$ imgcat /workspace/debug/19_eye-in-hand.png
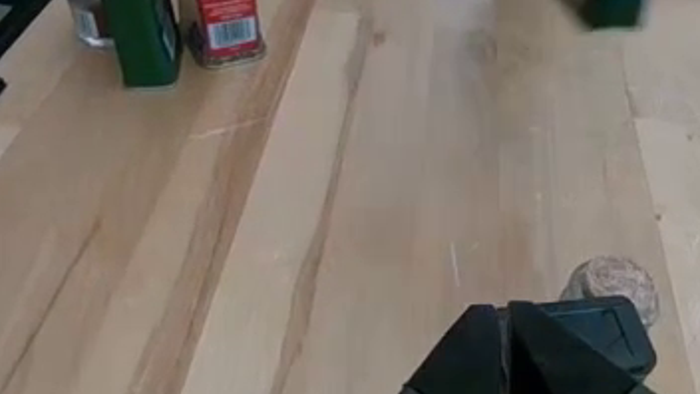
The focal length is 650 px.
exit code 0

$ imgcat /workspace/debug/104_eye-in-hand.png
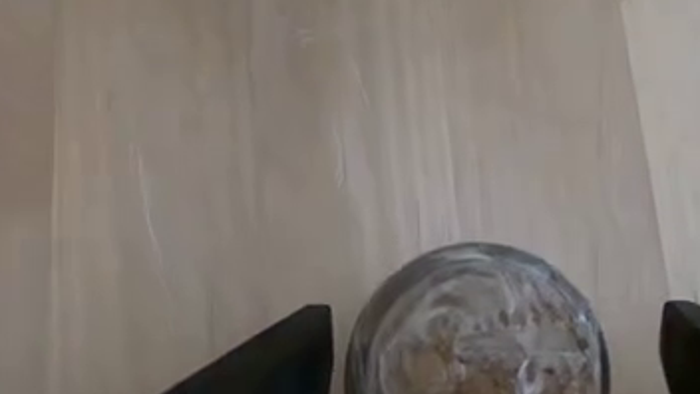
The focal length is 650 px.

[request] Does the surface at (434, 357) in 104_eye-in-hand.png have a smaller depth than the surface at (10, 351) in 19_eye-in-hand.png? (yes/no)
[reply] Yes.
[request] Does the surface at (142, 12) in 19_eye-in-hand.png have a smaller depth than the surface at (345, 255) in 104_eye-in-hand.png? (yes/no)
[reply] No.
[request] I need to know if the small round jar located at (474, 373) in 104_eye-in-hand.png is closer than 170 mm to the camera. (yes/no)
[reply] Yes.
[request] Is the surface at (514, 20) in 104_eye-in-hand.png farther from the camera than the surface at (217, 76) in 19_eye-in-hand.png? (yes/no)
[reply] No.
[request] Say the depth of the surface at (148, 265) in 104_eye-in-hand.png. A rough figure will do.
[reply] 153 mm.
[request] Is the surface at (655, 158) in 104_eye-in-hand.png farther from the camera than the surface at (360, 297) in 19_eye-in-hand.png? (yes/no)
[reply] No.
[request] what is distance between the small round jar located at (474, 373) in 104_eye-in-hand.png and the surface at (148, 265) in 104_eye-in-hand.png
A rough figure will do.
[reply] 92 mm.
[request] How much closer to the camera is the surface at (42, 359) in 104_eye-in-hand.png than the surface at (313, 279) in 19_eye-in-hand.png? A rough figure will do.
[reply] 180 mm.
